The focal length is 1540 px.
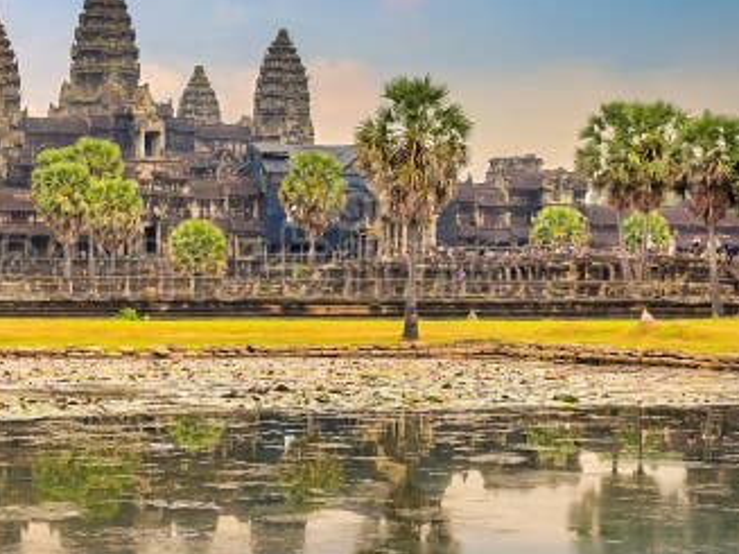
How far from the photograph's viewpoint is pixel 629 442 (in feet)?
92.0

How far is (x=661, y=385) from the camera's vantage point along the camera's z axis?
41.9m

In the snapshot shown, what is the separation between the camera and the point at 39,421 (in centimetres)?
2909

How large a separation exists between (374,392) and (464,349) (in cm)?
1759

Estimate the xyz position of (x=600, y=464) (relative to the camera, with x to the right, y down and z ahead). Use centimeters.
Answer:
(358, 293, 2473)

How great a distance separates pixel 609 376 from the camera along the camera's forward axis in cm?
4507

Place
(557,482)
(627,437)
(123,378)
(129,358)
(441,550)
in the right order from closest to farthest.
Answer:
(441,550) → (557,482) → (627,437) → (123,378) → (129,358)

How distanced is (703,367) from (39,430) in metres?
26.7

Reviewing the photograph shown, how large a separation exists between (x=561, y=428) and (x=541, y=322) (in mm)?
45695

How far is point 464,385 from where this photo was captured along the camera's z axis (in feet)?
133

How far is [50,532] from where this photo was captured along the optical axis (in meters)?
17.4

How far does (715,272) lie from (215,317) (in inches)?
1031

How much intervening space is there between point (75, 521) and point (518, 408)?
17.4 metres

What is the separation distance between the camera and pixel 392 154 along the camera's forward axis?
2501 inches

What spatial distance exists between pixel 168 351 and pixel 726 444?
81.6 ft

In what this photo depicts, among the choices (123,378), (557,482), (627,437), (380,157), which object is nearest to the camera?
(557,482)

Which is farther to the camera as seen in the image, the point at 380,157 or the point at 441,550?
the point at 380,157

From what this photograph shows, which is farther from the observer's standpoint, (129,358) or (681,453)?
(129,358)

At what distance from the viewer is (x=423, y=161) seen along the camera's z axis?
6345cm

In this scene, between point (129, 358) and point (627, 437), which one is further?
point (129, 358)

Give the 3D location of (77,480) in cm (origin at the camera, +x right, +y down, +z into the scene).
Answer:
(-408, 286, 2140)

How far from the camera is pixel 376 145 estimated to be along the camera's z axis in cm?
6361

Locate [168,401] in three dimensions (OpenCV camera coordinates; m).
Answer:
(-4.48, 2.78, 34.21)
